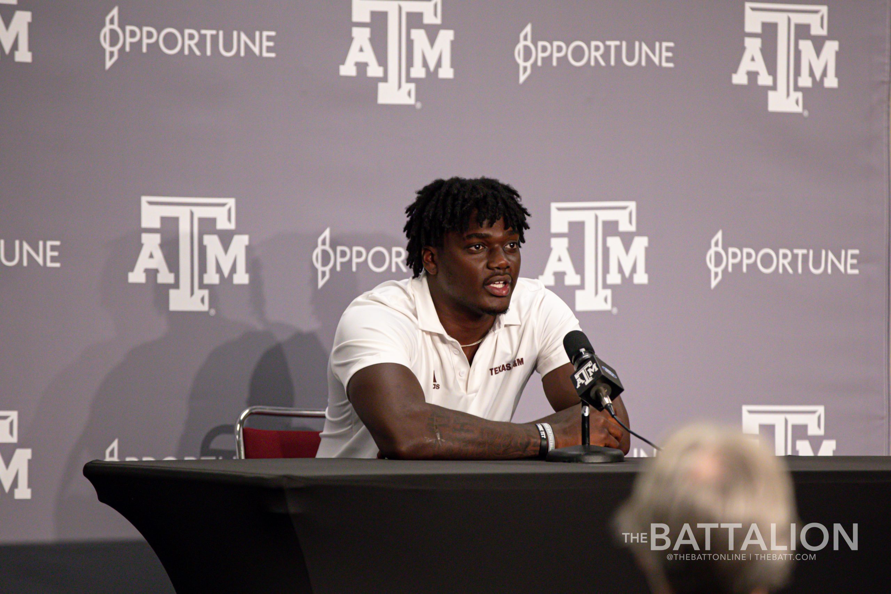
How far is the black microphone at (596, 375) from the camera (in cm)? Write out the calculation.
Opposite edges: (563, 338), (614, 399)
Real size parallel to the image plane ≈ 14.7 cm
Size in pixels = √((614 - 563)² + (399 - 338)²) = 80 px
Focal length ≈ 3710 px
Depth = focal length · real size / size in pixels = 3710 · 14.7 / 80 = 681.7 cm
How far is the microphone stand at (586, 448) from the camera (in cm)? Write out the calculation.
Opposite edges: (546, 457), (623, 457)
Real size parallel to the image plane ≈ 14.4 cm
Size in pixels = 623 - 546 = 77 px
Depth = focal length · real size / size in pixels = 3710 · 14.4 / 77 = 693.8 cm
